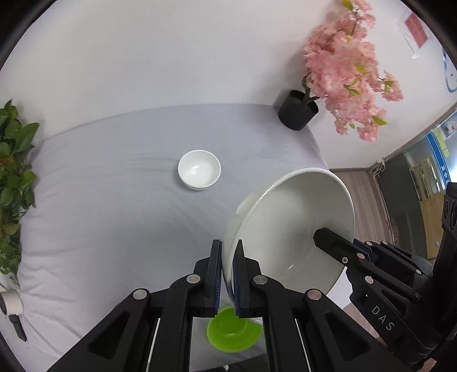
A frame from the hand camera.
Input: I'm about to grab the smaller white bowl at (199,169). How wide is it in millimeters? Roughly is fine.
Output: 104
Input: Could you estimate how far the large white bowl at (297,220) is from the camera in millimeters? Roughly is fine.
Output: 143
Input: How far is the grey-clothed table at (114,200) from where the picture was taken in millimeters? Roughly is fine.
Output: 339
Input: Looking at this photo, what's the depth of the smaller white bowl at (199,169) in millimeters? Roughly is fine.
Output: 412
